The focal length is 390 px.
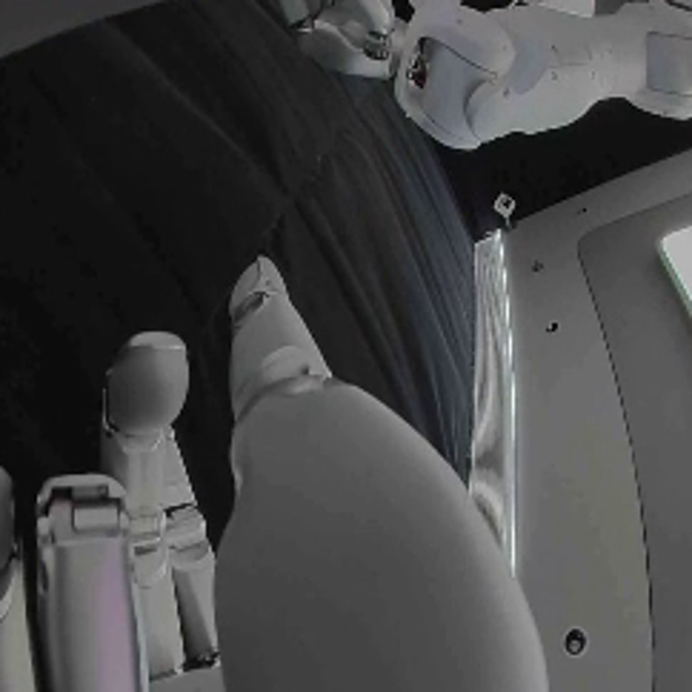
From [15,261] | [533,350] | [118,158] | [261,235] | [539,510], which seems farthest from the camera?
[533,350]

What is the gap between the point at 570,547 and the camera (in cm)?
127.2

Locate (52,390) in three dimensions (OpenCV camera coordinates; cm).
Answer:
(-34.9, 3.1, 37.3)

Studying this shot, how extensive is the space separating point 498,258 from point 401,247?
65.85 inches

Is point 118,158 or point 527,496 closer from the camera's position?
point 118,158

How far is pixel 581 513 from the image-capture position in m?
1.34

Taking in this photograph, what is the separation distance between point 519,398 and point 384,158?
43.97 inches

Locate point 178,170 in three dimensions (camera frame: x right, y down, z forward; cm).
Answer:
(-29.1, -27.1, 65.0)

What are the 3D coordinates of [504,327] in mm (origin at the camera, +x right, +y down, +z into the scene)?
(975, -114, 2343)

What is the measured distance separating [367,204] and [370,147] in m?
0.34

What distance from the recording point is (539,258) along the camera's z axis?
2.59 meters

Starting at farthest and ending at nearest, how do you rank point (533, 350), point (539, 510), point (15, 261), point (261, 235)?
1. point (533, 350)
2. point (539, 510)
3. point (261, 235)
4. point (15, 261)

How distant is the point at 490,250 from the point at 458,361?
1.47 meters

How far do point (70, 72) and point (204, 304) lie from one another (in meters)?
0.41

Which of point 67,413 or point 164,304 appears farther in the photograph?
point 164,304

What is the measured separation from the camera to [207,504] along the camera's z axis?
0.52 metres

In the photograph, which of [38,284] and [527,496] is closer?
[38,284]

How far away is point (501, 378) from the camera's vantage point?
2.05 m

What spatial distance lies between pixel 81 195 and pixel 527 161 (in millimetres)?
3014

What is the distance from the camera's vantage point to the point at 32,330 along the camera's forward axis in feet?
1.21

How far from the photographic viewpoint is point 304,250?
3.055ft

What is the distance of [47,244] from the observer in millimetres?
409

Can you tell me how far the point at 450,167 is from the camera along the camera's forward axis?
290.3 cm
